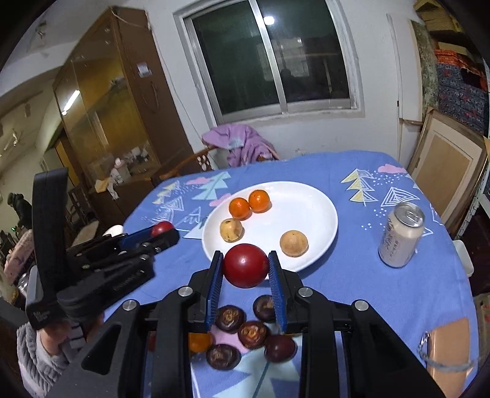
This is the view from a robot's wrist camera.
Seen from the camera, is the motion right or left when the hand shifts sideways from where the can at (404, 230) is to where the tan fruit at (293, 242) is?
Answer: left
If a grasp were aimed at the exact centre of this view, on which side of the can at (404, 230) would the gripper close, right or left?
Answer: left
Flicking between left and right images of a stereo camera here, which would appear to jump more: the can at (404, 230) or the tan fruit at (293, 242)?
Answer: the can
